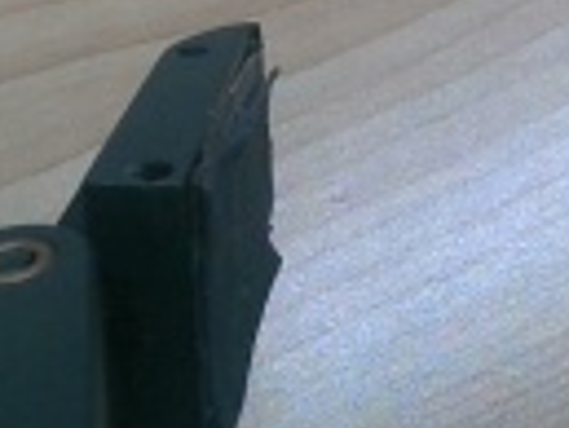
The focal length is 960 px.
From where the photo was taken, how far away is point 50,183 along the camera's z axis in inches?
6.09

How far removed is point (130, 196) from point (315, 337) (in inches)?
2.82

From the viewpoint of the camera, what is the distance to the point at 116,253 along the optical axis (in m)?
0.082

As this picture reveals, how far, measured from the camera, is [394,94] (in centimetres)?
16.7

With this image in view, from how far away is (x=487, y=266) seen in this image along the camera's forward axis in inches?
6.06

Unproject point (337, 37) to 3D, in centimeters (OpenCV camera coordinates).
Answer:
(1.0, -3.2, 17.2)

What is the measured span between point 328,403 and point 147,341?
0.206 feet

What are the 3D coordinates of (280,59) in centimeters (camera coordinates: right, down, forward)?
(0.0, -2.7, 16.9)

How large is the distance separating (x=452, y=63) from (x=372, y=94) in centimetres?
1.7

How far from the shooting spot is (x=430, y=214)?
0.157 m

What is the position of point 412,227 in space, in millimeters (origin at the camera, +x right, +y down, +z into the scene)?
(21, 2, 156)

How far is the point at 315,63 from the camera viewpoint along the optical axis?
169 millimetres

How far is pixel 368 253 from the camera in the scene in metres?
0.153

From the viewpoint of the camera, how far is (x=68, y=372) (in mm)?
67

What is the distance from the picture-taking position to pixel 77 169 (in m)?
0.156

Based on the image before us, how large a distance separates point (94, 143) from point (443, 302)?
0.061m

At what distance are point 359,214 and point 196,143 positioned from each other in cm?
7.4
